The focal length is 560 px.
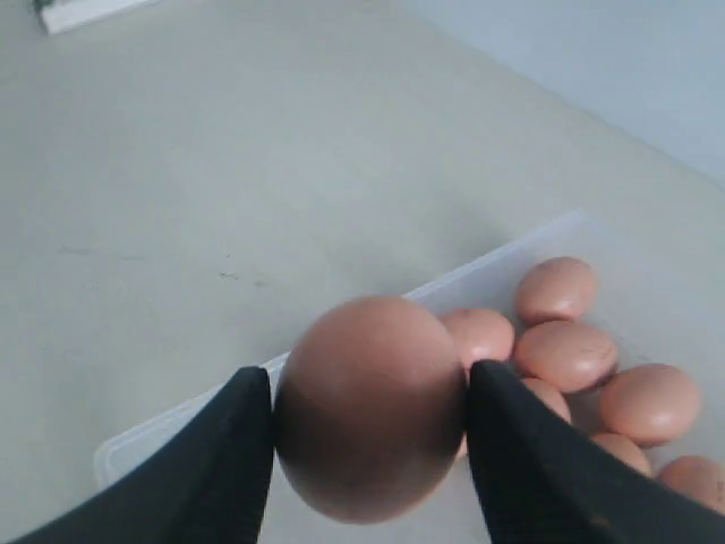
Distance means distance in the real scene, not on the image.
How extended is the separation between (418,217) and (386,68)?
8.33 inches

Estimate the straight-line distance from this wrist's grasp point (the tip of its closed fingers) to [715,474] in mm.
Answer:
238

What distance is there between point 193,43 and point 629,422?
1.822 ft

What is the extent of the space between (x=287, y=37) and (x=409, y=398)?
0.587 m

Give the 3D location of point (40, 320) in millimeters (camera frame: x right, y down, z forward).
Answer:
(-223, 48, 392)

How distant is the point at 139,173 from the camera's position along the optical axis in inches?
19.11

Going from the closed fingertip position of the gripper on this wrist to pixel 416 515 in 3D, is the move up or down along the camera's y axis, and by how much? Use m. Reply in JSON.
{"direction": "down", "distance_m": 0.111}

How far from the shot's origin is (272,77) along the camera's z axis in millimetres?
575

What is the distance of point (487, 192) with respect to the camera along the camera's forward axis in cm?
46.9

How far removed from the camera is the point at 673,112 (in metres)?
0.469

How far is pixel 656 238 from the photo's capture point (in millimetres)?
436

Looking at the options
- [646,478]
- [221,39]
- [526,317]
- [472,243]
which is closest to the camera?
[646,478]

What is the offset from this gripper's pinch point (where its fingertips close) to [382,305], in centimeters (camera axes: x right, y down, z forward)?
(0.3, -2.2, 0.2)

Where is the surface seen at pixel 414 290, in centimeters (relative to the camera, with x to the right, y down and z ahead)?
(3.8, 2.8, 39.8)

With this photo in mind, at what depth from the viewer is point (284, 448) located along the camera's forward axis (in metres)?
0.115

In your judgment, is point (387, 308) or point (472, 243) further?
point (472, 243)

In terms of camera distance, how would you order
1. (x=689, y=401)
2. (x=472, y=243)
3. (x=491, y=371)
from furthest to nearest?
(x=472, y=243) → (x=689, y=401) → (x=491, y=371)

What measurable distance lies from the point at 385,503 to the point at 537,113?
49.1 cm

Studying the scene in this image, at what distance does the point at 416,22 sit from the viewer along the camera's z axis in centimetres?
64.5

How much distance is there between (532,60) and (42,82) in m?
0.491

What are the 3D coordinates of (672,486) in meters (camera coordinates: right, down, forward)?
(0.150, 0.113, 0.271)

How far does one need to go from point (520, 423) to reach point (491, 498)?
23 mm

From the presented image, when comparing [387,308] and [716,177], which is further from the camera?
[716,177]

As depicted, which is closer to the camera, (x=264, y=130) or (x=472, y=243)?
(x=472, y=243)

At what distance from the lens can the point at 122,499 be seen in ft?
0.235

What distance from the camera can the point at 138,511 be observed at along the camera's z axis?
0.225ft

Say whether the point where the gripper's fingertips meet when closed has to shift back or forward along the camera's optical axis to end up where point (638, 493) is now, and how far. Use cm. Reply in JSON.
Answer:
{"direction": "back", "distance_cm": 5.0}
